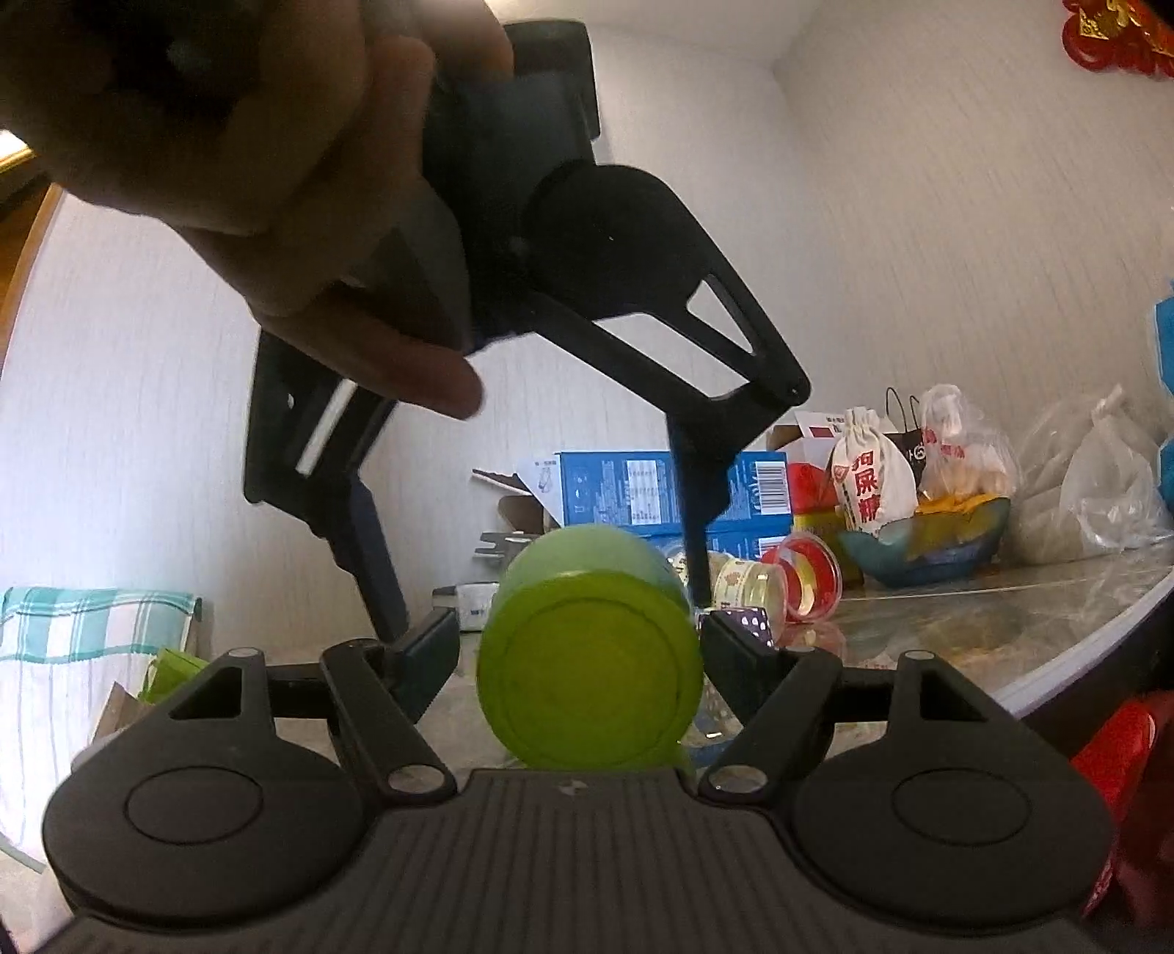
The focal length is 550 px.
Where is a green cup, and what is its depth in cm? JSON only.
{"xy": [592, 660], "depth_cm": 11.2}
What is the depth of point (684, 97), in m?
1.19
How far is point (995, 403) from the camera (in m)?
0.83
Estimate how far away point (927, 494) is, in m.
0.63
